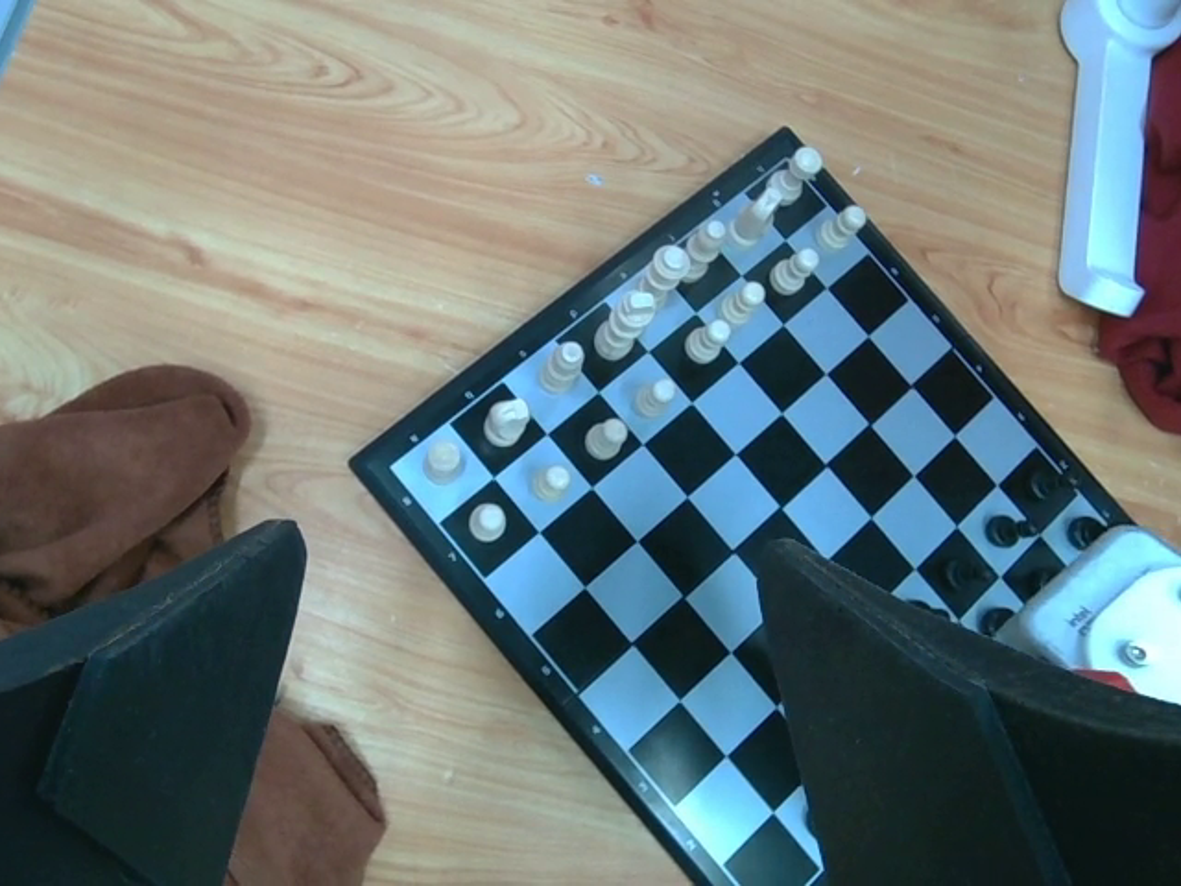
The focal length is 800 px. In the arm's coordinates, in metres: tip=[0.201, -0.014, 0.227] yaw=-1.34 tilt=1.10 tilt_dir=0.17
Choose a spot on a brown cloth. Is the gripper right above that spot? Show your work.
Brown cloth: at (63, 512)
Spot straight below the gripper: (469, 594)
Error right in the picture ≈ -0.162 m
Error up in the picture ≈ 0.026 m
Picture right, in the arm's axes = (cos(yaw), sin(yaw)) = (cos(-1.34), sin(-1.34)) = (0.229, -0.973)
Picture up, in the arm's axes = (-sin(yaw), cos(yaw)) = (0.973, 0.229)
Move = error right × picture right + error up × picture up = -0.162 × (0.229, -0.973) + 0.026 × (0.973, 0.229) = (-0.012, 0.164) m
Target = tip + move = (0.201, -0.014) + (-0.012, 0.164) = (0.189, 0.150) m
Distance to move = √((-0.012)² + 0.164²) = 0.164 m
Lined up (within 0.02 m)? 0.164 ≥ 0.02, so no
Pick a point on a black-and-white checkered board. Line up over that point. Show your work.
Black-and-white checkered board: at (851, 438)
Spot straight below the gripper: (469, 594)
Error right in the picture ≈ 0.180 m
Error up in the picture ≈ 0.078 m
Picture right, in the arm's axes = (cos(yaw), sin(yaw)) = (cos(-1.34), sin(-1.34)) = (0.229, -0.973)
Picture up, in the arm's axes = (-sin(yaw), cos(yaw)) = (0.973, 0.229)
Move = error right × picture right + error up × picture up = 0.180 × (0.229, -0.973) + 0.078 × (0.973, 0.229) = (0.117, -0.157) m
Target = tip + move = (0.201, -0.014) + (0.117, -0.157) = (0.318, -0.171) m
Distance to move = √(0.117² + (-0.157)²) = 0.196 m
Already lined up (within 0.02 m)? 0.196 ≥ 0.02, so no
